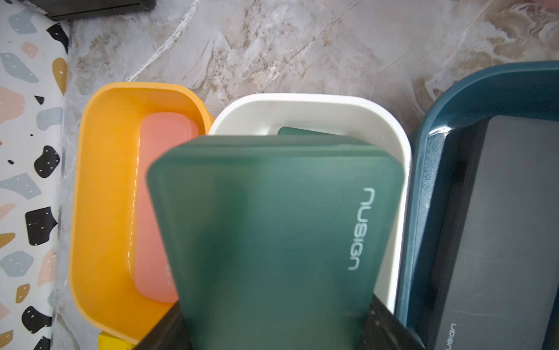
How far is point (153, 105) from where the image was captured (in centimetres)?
22.3

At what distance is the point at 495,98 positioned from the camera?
138 millimetres

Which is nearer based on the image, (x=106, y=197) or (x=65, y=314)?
(x=106, y=197)

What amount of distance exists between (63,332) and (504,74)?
60.4 cm

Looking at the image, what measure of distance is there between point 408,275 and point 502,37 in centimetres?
21.5

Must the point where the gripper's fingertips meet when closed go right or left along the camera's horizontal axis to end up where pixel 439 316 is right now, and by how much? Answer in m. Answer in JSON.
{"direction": "right", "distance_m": 0.137}

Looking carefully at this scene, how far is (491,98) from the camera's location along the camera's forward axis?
0.139 meters

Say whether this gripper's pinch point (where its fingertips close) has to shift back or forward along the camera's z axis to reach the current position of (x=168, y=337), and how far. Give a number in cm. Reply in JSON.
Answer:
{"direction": "back", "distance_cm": 4.0}

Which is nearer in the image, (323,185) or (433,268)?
(323,185)

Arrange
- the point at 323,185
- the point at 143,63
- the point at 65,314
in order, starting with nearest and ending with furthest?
the point at 323,185, the point at 143,63, the point at 65,314

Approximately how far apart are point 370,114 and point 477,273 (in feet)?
0.482

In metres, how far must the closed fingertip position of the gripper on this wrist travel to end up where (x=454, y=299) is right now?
0.164

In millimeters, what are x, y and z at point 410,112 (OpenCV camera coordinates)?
(132, -64, 193)

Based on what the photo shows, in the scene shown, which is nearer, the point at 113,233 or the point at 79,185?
the point at 79,185

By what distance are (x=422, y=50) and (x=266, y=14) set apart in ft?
0.563

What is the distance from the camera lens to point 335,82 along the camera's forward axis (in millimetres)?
211

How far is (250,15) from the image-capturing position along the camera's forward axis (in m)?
0.235

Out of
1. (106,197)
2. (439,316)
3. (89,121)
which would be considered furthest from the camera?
(106,197)

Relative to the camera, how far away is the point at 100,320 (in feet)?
0.719

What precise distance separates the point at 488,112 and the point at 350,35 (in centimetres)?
14.0

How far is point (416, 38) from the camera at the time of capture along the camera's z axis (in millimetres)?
192

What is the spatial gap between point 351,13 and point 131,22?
298 mm

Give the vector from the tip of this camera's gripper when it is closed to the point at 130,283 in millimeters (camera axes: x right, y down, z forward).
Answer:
(-196, 77, 167)

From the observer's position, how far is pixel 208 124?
17.5 cm

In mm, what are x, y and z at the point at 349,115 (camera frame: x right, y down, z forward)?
(56, -48, 150)

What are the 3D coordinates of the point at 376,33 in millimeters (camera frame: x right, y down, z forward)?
(102, -141, 200)

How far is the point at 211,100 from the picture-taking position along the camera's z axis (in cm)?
24.8
